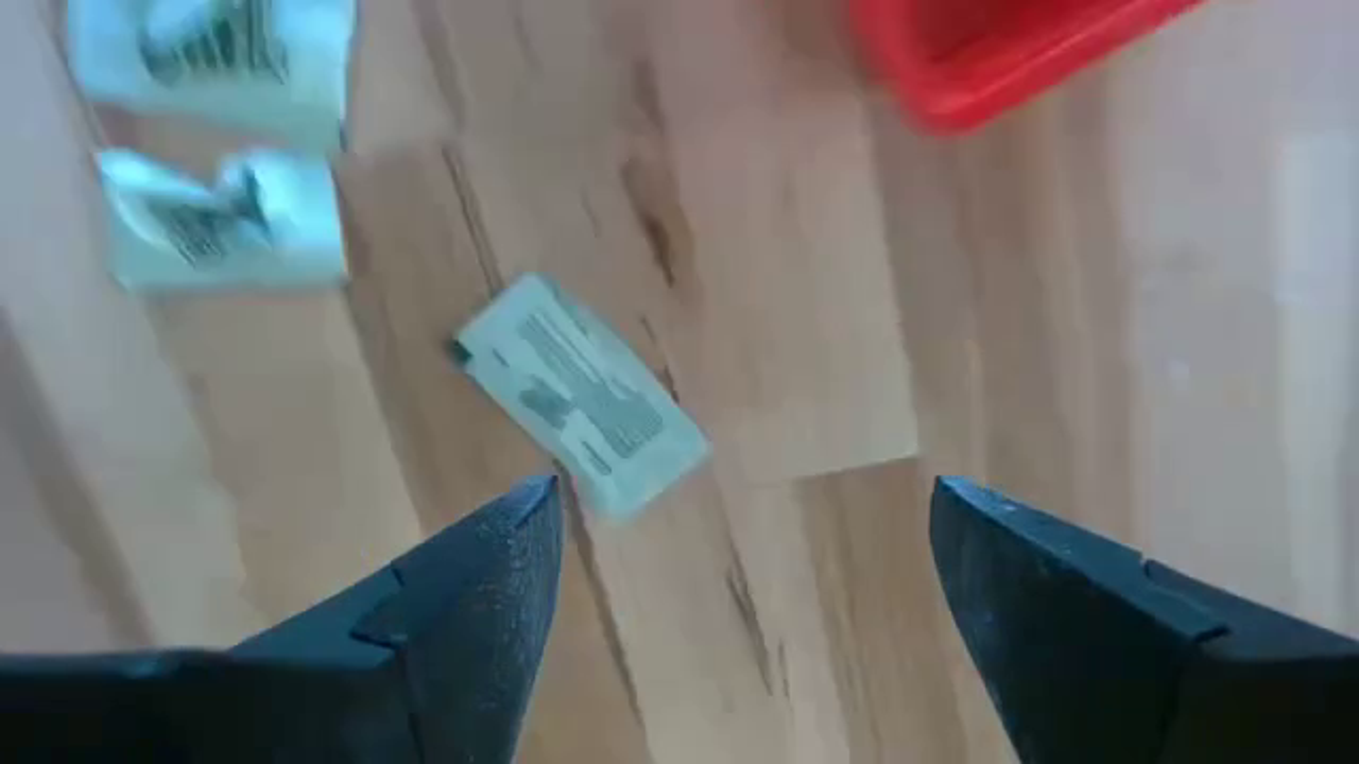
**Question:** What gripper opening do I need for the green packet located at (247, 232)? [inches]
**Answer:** roughly 1.1 in

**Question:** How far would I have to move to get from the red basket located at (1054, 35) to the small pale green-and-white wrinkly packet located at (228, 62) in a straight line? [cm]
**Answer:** roughly 17.4 cm

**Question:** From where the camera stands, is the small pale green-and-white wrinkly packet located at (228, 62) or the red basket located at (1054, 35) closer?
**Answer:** the red basket

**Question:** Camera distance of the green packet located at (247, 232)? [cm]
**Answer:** roughly 16.8 cm

